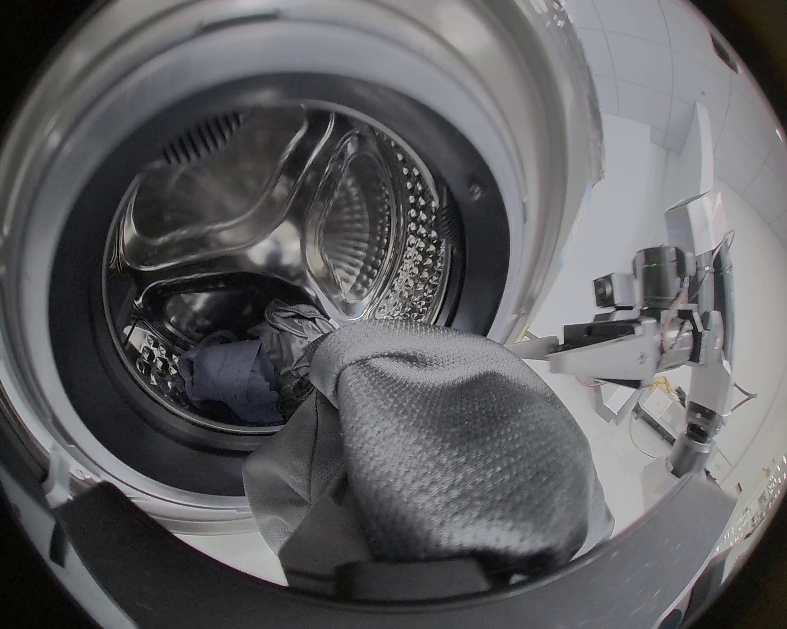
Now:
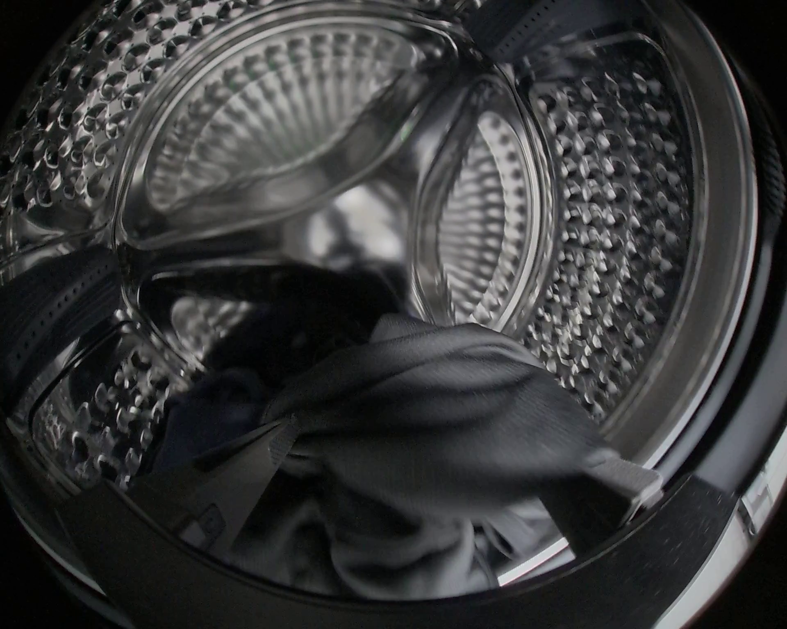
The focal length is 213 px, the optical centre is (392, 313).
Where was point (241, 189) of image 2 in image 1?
[210, 235]
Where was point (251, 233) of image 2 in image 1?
[218, 257]
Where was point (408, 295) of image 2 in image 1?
[305, 277]
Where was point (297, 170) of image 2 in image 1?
[239, 224]
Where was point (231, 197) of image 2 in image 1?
[205, 240]
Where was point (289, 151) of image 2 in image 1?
[233, 213]
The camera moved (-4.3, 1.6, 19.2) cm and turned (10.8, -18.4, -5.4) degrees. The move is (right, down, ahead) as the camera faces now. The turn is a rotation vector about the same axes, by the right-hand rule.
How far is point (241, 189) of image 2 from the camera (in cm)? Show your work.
In image 1: (210, 235)
Lens distortion: too large to triangulate
Depth ≈ 12.5 cm
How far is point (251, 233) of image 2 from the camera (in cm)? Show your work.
In image 1: (218, 257)
Lens distortion: too large to triangulate
Depth ≈ 14.0 cm
